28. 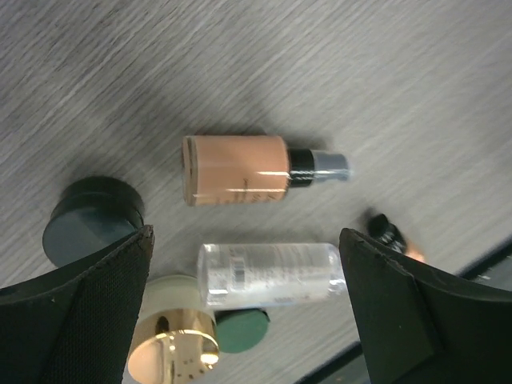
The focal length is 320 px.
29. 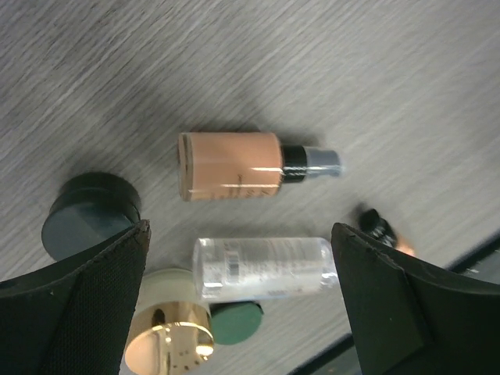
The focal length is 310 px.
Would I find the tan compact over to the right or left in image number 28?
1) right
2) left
2
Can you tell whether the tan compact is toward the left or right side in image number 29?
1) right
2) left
2
